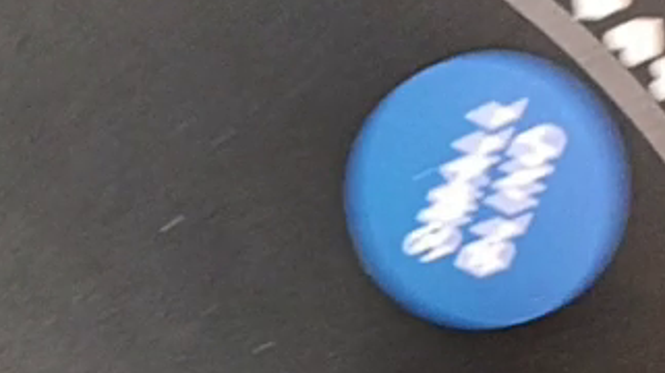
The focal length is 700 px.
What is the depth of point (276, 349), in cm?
12.2
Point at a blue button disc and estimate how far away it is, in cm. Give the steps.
Position in the image: (489, 173)
Endpoints: (347, 190), (628, 190)
Size in pixels = 628 - 347 = 281 px
Physical size ≈ 5.2 cm
Depth = focal length · physical size / size in pixels = 700 · 5.2 / 281 = 13.0 cm
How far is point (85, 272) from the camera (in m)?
0.119
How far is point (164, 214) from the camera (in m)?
0.121
